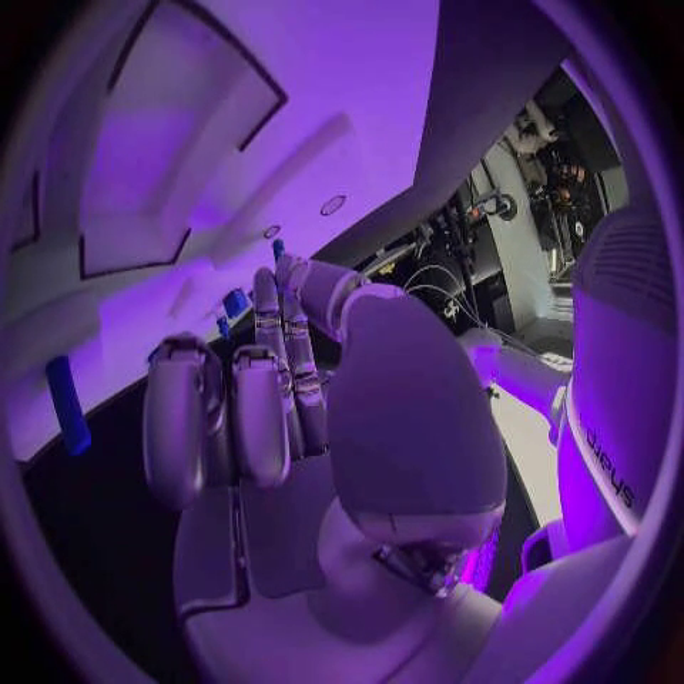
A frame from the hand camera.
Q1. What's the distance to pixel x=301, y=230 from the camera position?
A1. Pixel x=301, y=230 sits about 15.3 cm away.

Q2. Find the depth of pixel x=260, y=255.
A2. 14.6 cm.

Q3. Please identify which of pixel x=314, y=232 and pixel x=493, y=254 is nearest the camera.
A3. Pixel x=314, y=232 sits closer.

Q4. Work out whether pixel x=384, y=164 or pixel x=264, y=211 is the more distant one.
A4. It's pixel x=384, y=164.

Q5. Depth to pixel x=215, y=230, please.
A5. It's roughly 8.5 cm from the lens.

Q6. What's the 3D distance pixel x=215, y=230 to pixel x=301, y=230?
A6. Around 8.1 cm, point to point.

